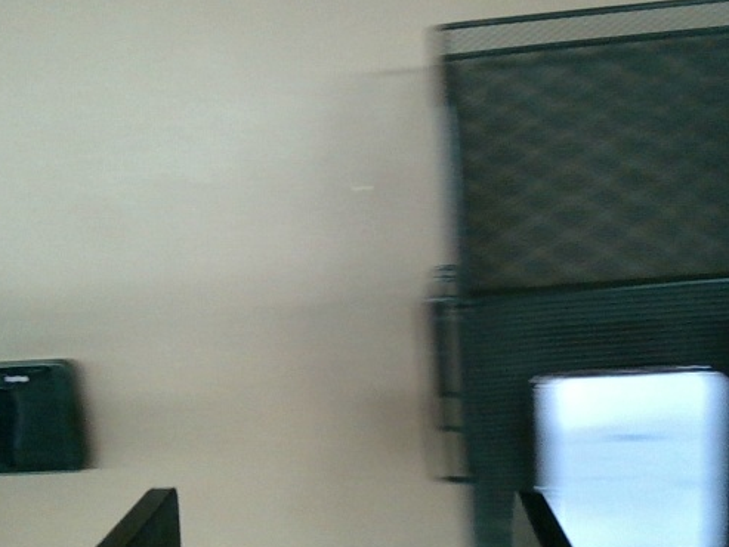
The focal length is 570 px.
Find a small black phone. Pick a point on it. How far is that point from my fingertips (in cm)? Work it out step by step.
Where the fingertips would meet: pixel (352, 506), depth ~ 16.4 cm
Small black phone: pixel (30, 416), depth ~ 41.2 cm
Forward = object depth - fingertip depth = 41.2 - 16.4 = 24.8 cm
Right of the fingertips ~ -25.0 cm
Down from the fingertips ~ 2.6 cm
Straight-line distance = sqrt(forward**2 + right**2 + down**2) = sqrt(24.8**2 + (-25.0)**2 + 2.6**2) = 35.3 cm
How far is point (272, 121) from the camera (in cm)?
37.9
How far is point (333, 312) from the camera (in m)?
0.396
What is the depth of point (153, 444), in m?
0.420
